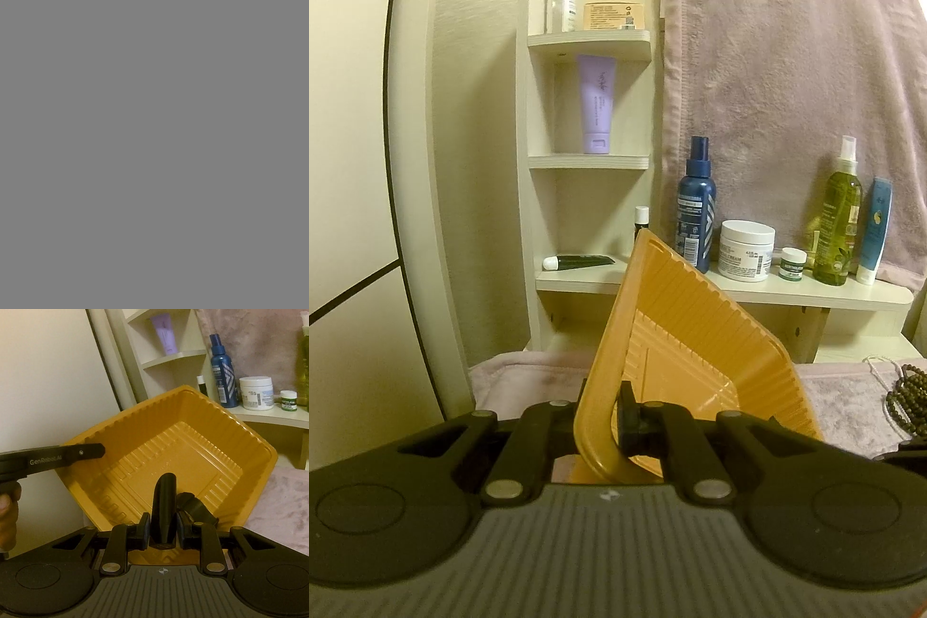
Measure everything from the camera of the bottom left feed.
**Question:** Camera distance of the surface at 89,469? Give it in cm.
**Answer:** roughly 23.2 centimetres

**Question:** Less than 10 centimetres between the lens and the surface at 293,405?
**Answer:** no

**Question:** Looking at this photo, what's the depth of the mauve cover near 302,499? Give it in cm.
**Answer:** roughly 19.0 centimetres

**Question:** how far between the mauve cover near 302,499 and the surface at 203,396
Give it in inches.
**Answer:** roughly 9.5 inches

